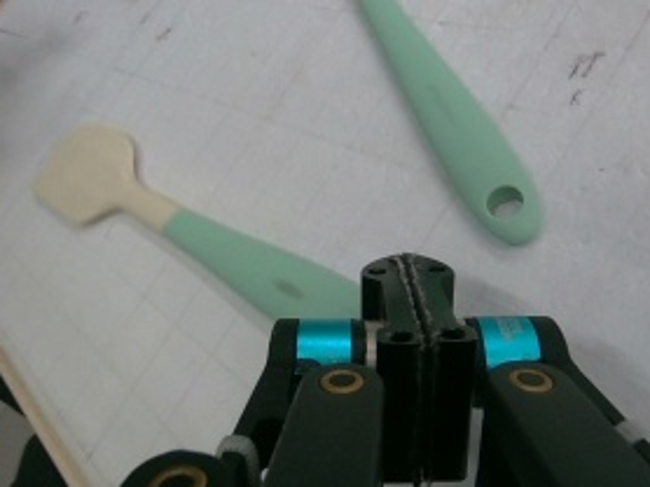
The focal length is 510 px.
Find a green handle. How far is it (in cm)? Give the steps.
Pixel: (489, 176)
Edges: (426, 134), (474, 101)
Apparent size = √((474 − 426)² + (134 − 101)²) = 58 px
Real size ≈ 1.5 cm
Depth = focal length × real size / apparent size = 510 × 1.5 / 58 = 13.2 cm
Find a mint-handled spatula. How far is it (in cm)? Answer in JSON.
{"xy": [87, 183], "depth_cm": 21.1}
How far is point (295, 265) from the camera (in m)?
0.141
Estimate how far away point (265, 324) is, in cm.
13.8
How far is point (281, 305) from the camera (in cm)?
13.8
